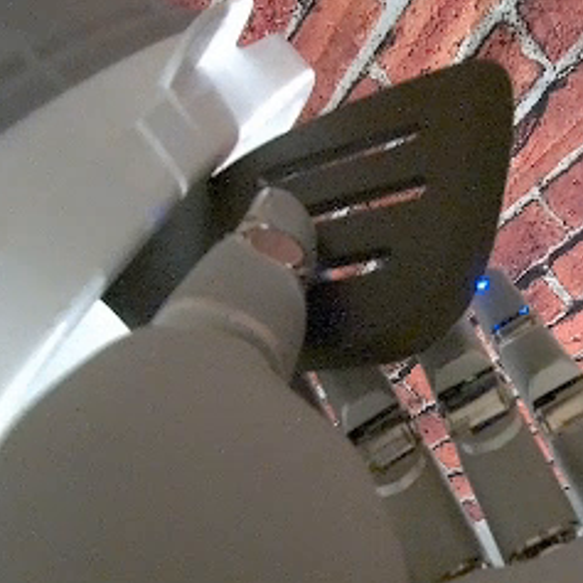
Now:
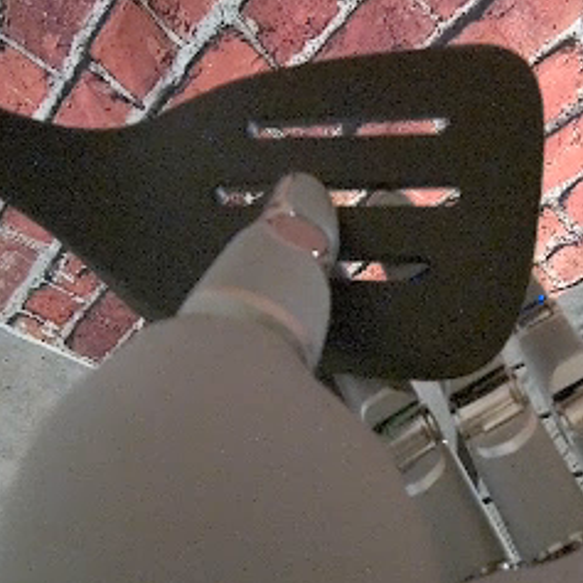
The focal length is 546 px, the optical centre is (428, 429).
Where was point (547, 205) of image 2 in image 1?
out of view
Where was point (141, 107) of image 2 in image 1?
hidden
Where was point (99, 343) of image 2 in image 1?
hidden
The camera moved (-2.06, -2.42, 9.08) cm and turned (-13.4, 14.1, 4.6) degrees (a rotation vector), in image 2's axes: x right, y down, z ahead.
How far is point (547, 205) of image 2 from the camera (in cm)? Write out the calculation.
Match in image 1: out of view, so can't triangulate
Depth: about 65.1 cm
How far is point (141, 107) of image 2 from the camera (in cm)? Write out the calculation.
Match in image 1: hidden, so can't triangulate
Depth: about 58.3 cm
